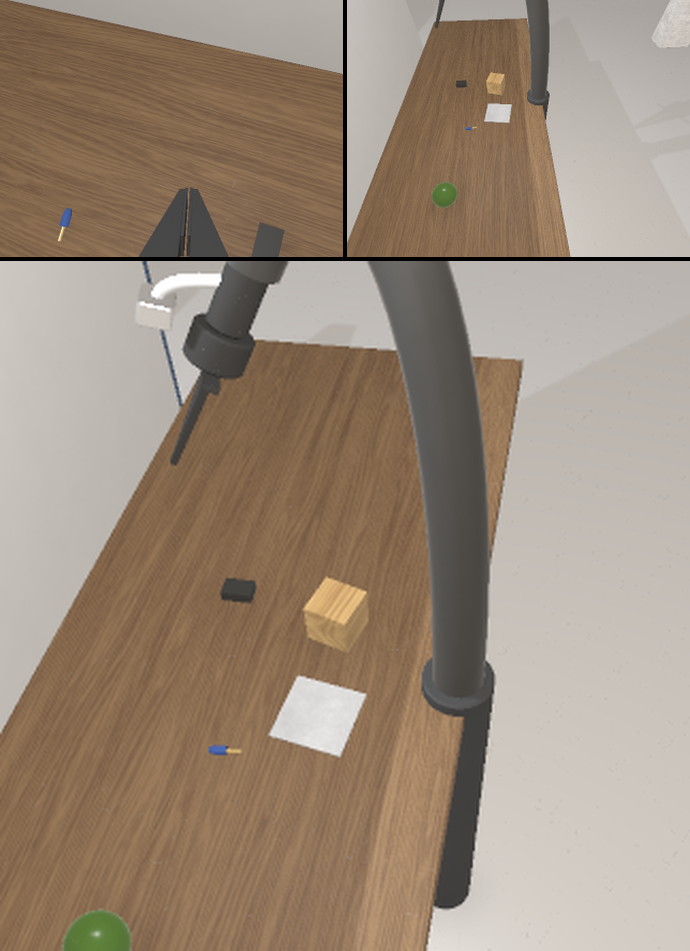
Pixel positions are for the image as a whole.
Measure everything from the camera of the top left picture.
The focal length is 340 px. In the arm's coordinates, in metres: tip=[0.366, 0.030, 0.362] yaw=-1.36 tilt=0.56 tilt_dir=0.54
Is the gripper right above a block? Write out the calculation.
Block: at (267, 245)
Going straight down, the gripper lands at: (237, 215)
Offset right in the image ≈ 0.033 m
Offset up in the image ≈ -0.032 m
Image right, in the arm's axes = (cos(yaw), sin(yaw)) = (cos(-1.36), sin(-1.36)) = (0.209, -0.978)
Image up, in the arm's axes = (-sin(yaw), cos(yaw)) = (0.978, 0.209)
Move = offset right × image right + offset up × image up = 0.033 × (0.209, -0.978) + (-0.032) × (0.978, 0.209) = (-0.024, -0.039) m
Goal = tip + move = (0.366, 0.030) + (-0.024, -0.039) = (0.342, -0.009) m
Length of the move = √((-0.024)² + (-0.039)²) = 0.046 m
Lined up (within 0.02 m)? 0.046 ≥ 0.02, so no
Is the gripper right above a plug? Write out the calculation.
Plug: at (64, 222)
Going straight down, the gripper lands at: (237, 215)
Offset right in the image ≈ -0.214 m
Offset up in the image ≈ -0.009 m
Image right, in the arm's axes = (cos(yaw), sin(yaw)) = (cos(-1.36), sin(-1.36)) = (0.209, -0.978)
Image up, in the arm's axes = (-sin(yaw), cos(yaw)) = (0.978, 0.209)
Move = offset right × image right + offset up × image up = -0.214 × (0.209, -0.978) + (-0.009) × (0.978, 0.209) = (-0.054, 0.207) m
Goal = tip + move = (0.366, 0.030) + (-0.054, 0.207) = (0.312, 0.237) m
Length of the move = √((-0.054)² + 0.207²) = 0.214 m
Lined up (within 0.02 m)? 0.214 ≥ 0.02, so no
